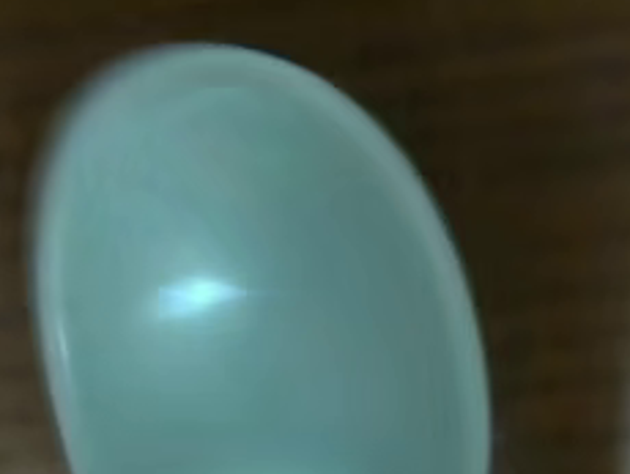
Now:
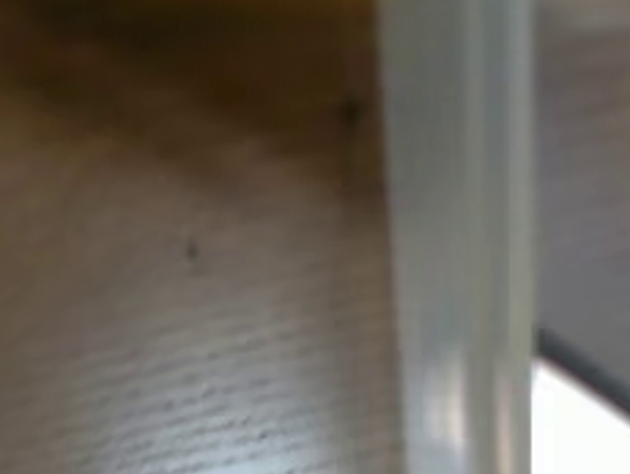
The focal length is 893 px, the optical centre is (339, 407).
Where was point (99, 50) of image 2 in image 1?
out of view
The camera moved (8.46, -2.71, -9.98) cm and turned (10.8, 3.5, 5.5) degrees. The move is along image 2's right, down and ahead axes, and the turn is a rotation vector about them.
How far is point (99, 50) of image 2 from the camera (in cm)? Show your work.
Same point in image 1: out of view, so can't triangulate
Depth ≈ 14.7 cm
